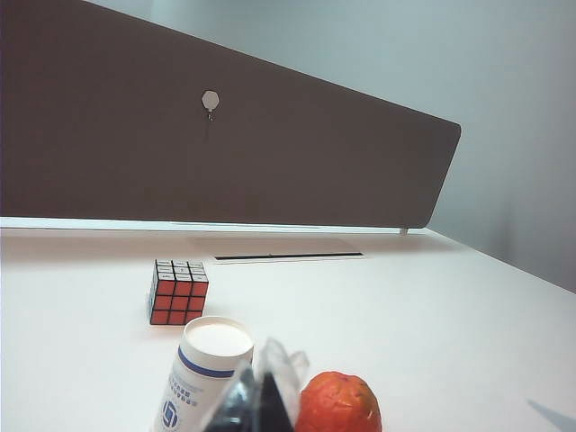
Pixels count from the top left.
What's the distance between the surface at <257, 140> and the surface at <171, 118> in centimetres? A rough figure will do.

Approx. 17 centimetres.

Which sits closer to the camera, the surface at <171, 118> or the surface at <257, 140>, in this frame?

The surface at <171, 118>.

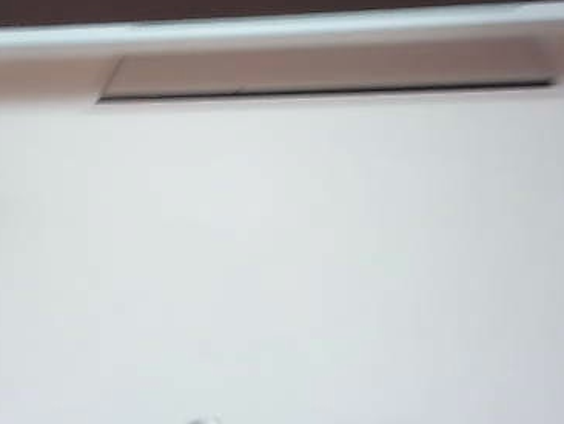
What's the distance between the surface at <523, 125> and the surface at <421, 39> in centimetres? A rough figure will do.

Approx. 17 centimetres.

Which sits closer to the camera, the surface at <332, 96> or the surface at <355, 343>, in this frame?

The surface at <355, 343>.

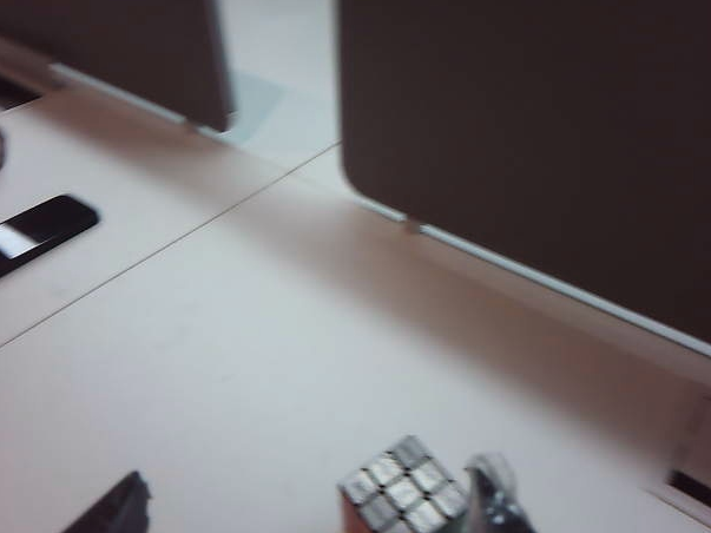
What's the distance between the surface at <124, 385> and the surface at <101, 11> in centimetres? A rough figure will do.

Approx. 56 centimetres.

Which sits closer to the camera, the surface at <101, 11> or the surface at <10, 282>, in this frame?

The surface at <10, 282>.

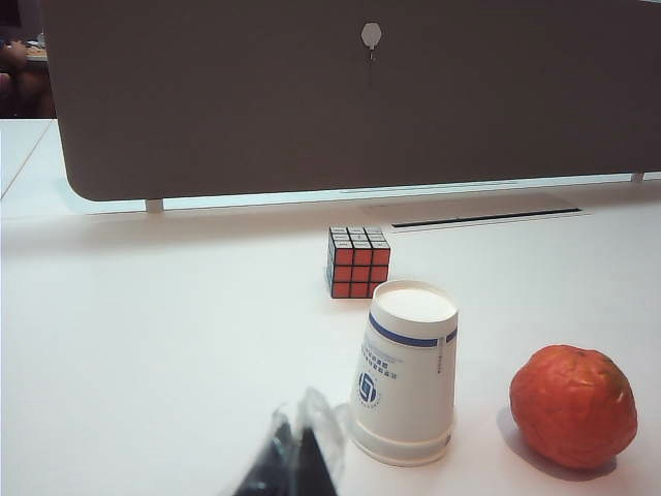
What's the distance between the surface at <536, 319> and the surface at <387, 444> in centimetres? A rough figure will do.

Approx. 25 centimetres.

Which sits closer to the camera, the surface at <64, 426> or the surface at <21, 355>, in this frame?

The surface at <64, 426>.

